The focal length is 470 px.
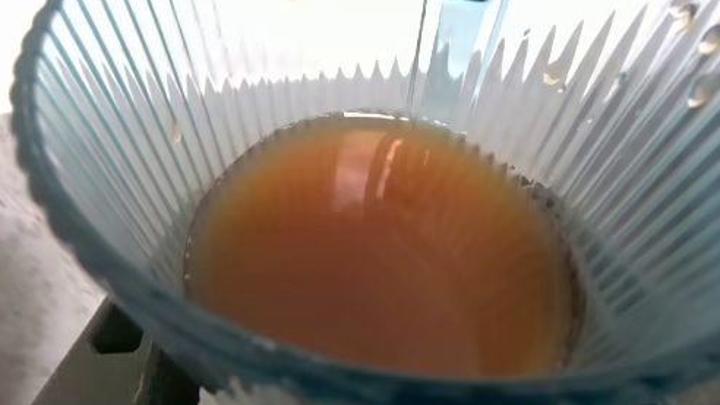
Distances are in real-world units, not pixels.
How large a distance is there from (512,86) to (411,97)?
0.029 metres

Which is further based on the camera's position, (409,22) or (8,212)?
(8,212)

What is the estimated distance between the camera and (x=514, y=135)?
0.459ft

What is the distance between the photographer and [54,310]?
0.597 feet

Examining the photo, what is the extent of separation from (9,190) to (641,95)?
0.258 metres

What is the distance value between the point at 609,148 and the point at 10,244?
23.4 cm

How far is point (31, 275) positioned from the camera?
0.628 feet

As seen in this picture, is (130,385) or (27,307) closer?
(130,385)

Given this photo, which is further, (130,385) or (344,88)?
(344,88)

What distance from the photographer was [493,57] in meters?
0.137

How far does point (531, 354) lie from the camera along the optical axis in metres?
0.108

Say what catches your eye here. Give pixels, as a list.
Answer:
- cup (353, 174)

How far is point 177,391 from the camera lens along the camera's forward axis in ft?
0.254

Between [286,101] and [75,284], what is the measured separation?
12.7 centimetres

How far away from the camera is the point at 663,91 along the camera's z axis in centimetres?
10.9

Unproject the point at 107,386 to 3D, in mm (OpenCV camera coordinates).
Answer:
(-38, 28, 67)

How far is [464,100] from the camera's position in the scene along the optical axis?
0.474 feet

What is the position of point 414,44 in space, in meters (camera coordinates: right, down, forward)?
(0.016, -0.046, 0.141)
